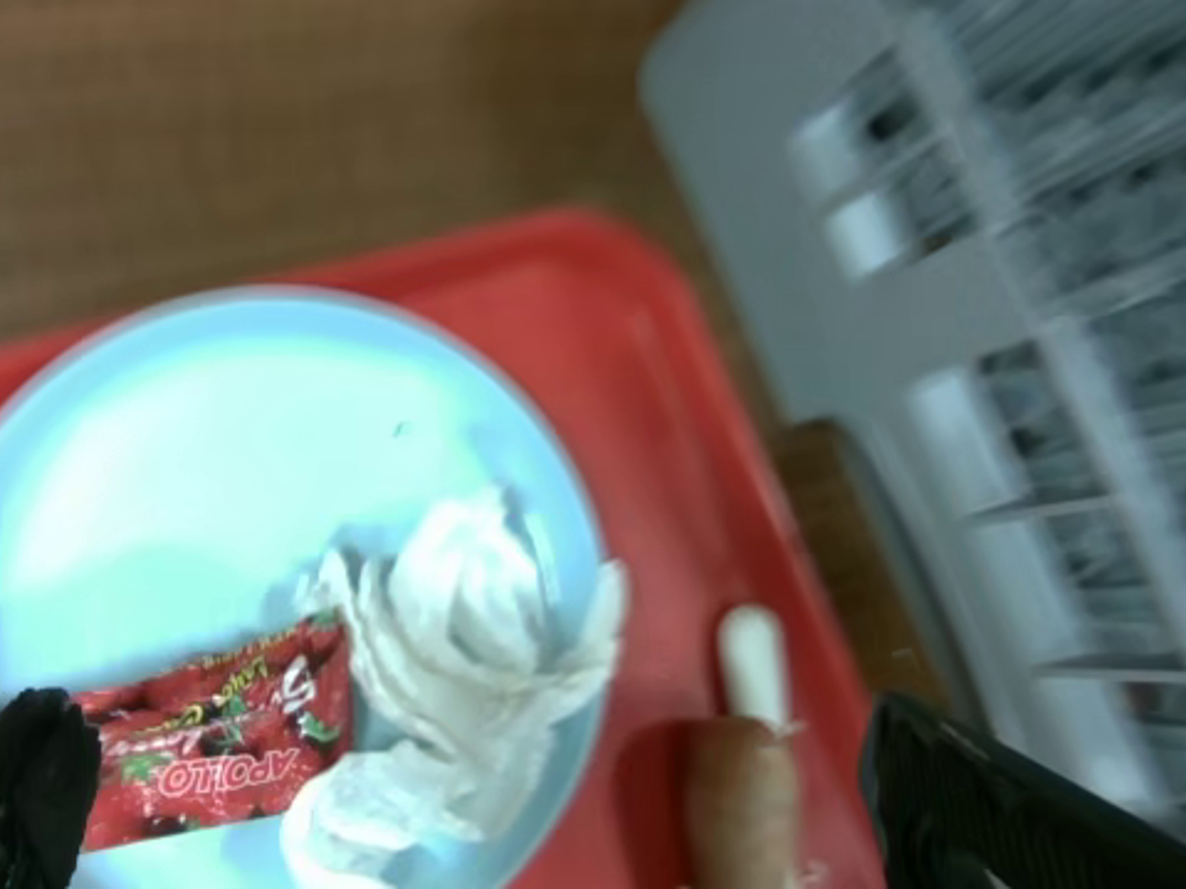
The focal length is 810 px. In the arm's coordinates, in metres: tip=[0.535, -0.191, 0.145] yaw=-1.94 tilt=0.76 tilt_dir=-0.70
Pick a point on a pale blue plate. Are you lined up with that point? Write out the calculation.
Pale blue plate: at (255, 428)
Spot straight below the gripper: (331, 685)
Error right in the image ≈ -0.024 m
Error up in the image ≈ 0.073 m
Image right, in the arm's axes = (cos(yaw), sin(yaw)) = (cos(-1.94), sin(-1.94)) = (-0.361, -0.933)
Image up, in the arm's axes = (-sin(yaw), cos(yaw)) = (0.933, -0.361)
Move = error right × image right + error up × image up = -0.024 × (-0.361, -0.933) + 0.073 × (0.933, -0.361) = (0.077, -0.004) m
Target = tip + move = (0.535, -0.191) + (0.077, -0.004) = (0.612, -0.195) m
Length of the move = √(0.077² + (-0.004)²) = 0.077 m
Lined up (within 0.02 m)? 0.077 ≥ 0.02, so no
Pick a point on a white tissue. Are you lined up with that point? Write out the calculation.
White tissue: at (463, 677)
Spot straight below the gripper: (331, 685)
Error right in the image ≈ 0.041 m
Error up in the image ≈ 0.002 m
Image right, in the arm's axes = (cos(yaw), sin(yaw)) = (cos(-1.94), sin(-1.94)) = (-0.361, -0.933)
Image up, in the arm's axes = (-sin(yaw), cos(yaw)) = (0.933, -0.361)
Move = error right × image right + error up × image up = 0.041 × (-0.361, -0.933) + 0.002 × (0.933, -0.361) = (-0.013, -0.039) m
Target = tip + move = (0.535, -0.191) + (-0.013, -0.039) = (0.522, -0.230) m
Length of the move = √((-0.013)² + (-0.039)²) = 0.041 m
Lined up (within 0.02 m)? 0.041 ≥ 0.02, so no
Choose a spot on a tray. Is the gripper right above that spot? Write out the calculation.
Tray: at (552, 287)
Spot straight below the gripper: (331, 685)
Error right in the image ≈ 0.073 m
Error up in the image ≈ 0.133 m
Image right, in the arm's axes = (cos(yaw), sin(yaw)) = (cos(-1.94), sin(-1.94)) = (-0.361, -0.933)
Image up, in the arm's axes = (-sin(yaw), cos(yaw)) = (0.933, -0.361)
Move = error right × image right + error up × image up = 0.073 × (-0.361, -0.933) + 0.133 × (0.933, -0.361) = (0.098, -0.116) m
Target = tip + move = (0.535, -0.191) + (0.098, -0.116) = (0.633, -0.307) m
Length of the move = √(0.098² + (-0.116)²) = 0.152 m
Lined up (within 0.02 m)? 0.152 ≥ 0.02, so no
